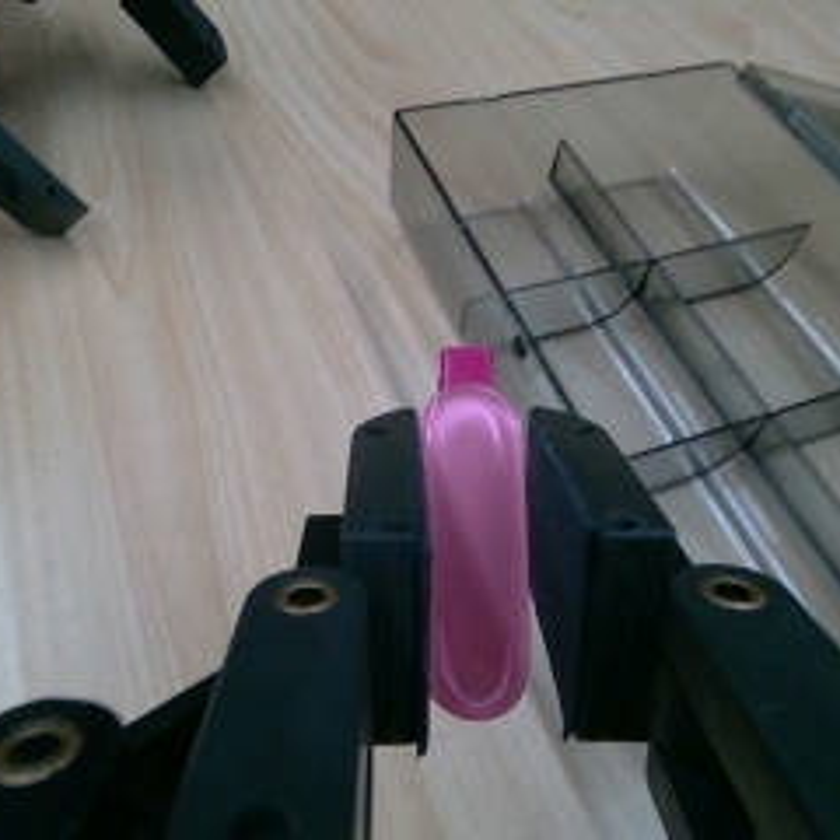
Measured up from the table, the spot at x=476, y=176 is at 0.8 inches.
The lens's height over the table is 7.1 inches.
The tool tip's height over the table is 3.4 inches.
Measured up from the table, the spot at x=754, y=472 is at 0.0 inches.
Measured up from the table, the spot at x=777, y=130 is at 1.6 inches.
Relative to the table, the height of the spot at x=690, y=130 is 0.9 inches.
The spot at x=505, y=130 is 1.4 inches above the table.
